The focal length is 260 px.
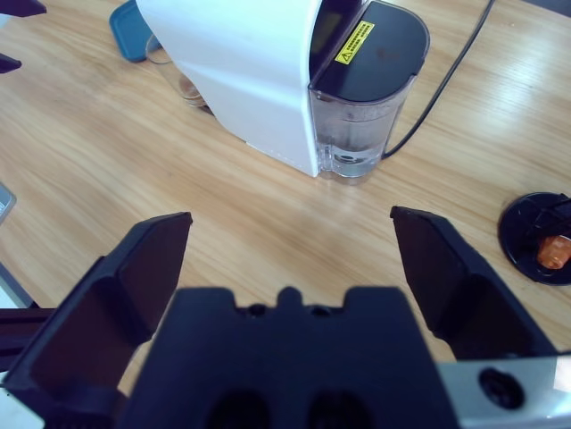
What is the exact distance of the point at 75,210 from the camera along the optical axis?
427mm

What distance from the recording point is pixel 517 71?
0.366 metres

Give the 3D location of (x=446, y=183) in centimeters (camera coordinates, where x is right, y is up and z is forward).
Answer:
(20.0, 5.6, 34.4)

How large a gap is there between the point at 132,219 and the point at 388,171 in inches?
15.12

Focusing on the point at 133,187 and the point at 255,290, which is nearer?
the point at 255,290

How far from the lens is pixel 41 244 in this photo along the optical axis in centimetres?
42.2

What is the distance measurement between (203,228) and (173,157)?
0.134 meters

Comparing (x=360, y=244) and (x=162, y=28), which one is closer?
(x=162, y=28)

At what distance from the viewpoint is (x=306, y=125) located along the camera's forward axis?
0.858 feet

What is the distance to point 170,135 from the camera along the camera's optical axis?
435 millimetres

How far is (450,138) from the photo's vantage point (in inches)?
14.10

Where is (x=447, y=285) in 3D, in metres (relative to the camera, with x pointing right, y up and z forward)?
(0.047, -0.018, 0.080)

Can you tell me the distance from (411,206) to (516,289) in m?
0.148

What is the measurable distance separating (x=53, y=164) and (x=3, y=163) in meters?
0.134

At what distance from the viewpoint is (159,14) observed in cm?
24.1

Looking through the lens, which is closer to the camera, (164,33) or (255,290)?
(164,33)

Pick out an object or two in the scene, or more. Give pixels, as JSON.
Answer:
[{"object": "black cable", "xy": [446, 80]}]

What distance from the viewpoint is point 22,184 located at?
0.462 m
